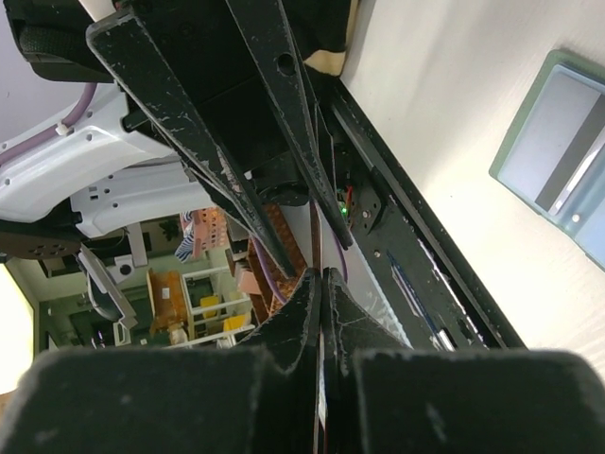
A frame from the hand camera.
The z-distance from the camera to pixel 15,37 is 21.4 centimetres.
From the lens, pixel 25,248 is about 41.8 centimetres away.
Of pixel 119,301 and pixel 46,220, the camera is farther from pixel 119,301.
